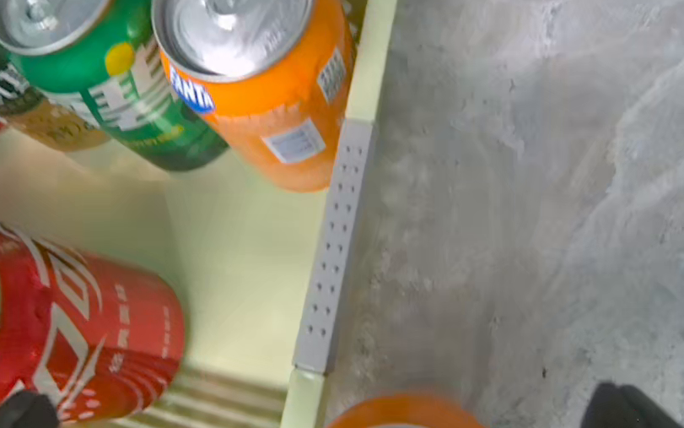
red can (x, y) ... <15, 328>
